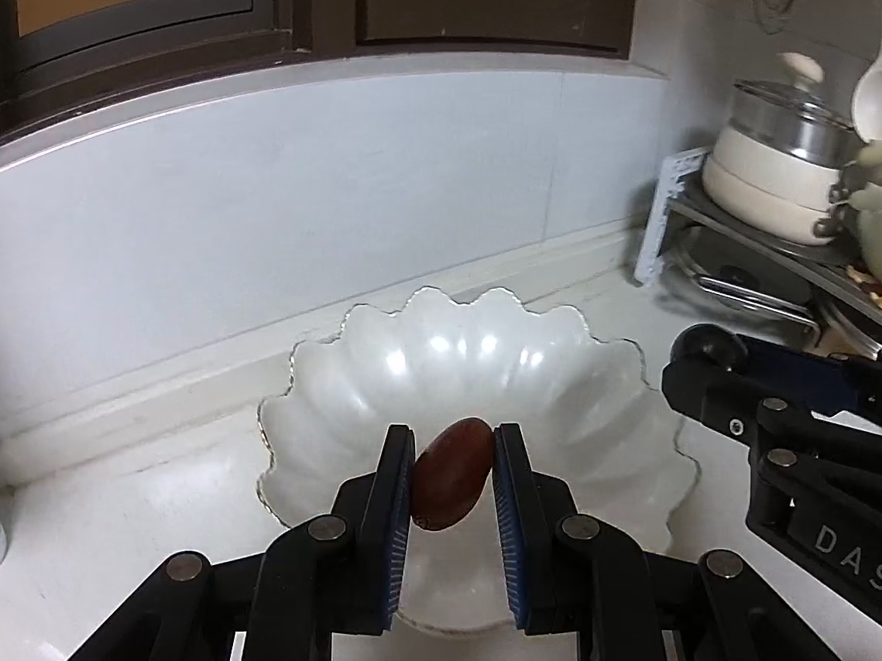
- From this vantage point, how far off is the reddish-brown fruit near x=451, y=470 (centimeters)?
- 10.8 cm
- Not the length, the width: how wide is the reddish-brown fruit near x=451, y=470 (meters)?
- 0.017 m
